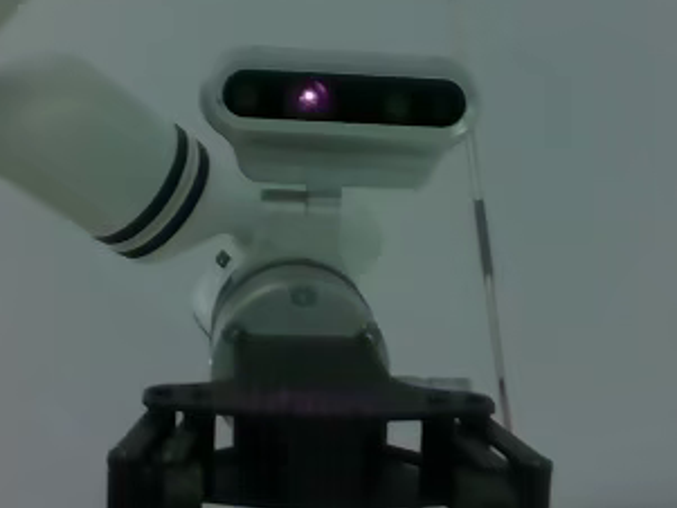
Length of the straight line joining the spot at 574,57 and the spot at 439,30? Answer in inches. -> 2.9 in
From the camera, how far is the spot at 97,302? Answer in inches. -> 30.5 in
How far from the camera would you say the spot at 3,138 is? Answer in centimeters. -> 53.9 cm
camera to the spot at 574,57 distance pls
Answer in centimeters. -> 73.3 cm
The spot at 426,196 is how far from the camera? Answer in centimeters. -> 75.2 cm
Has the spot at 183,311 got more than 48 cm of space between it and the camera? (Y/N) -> Y
